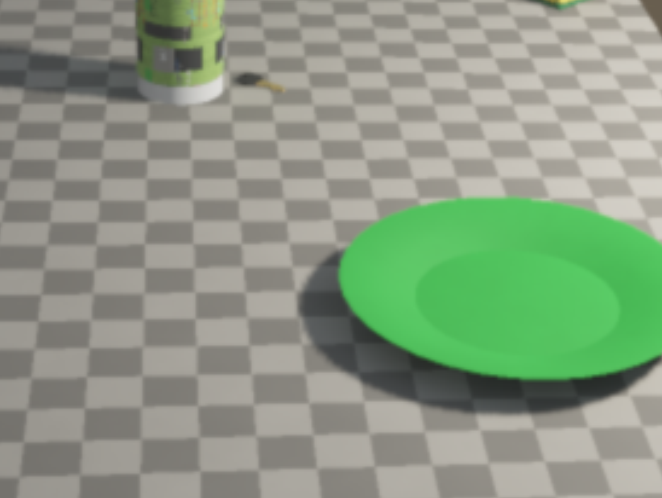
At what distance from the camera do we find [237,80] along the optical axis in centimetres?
144.5

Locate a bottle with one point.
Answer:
(179,8)

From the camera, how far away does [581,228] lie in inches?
47.82

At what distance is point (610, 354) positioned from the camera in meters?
1.076

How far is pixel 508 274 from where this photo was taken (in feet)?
3.857

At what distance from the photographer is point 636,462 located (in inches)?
39.25

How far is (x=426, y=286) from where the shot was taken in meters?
1.158

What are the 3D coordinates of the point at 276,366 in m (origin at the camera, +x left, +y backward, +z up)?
(0.033, -1.075, -0.072)

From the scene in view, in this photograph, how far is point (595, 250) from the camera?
119.7 cm

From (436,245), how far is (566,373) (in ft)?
0.611

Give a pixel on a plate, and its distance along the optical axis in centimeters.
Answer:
(518, 288), 115.9 centimeters

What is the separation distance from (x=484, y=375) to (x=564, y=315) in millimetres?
89

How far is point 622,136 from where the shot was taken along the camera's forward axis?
138.3cm

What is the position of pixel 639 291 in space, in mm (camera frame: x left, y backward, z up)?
(-204, -1151, -28)
